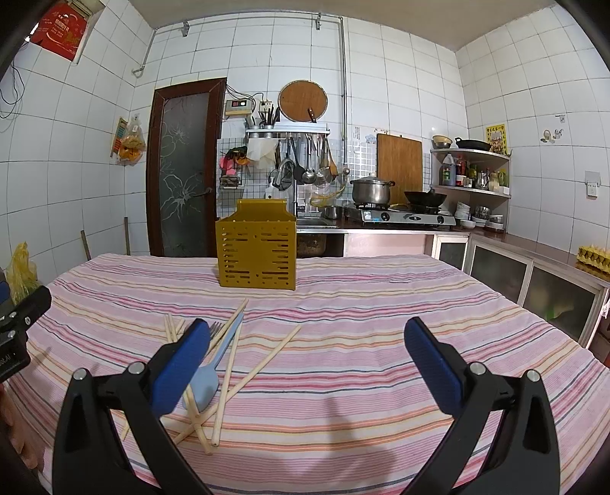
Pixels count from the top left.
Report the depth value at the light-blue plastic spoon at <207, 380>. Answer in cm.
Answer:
19.6 centimeters
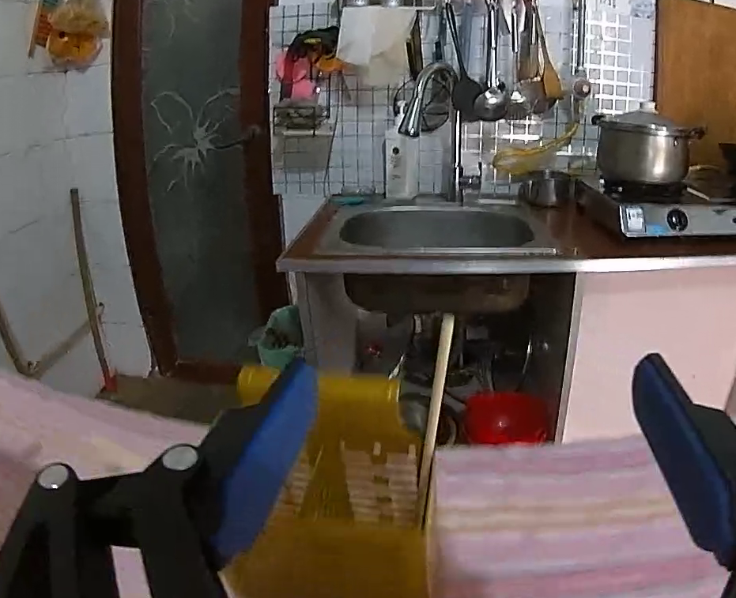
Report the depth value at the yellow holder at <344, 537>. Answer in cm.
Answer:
24.4 centimeters
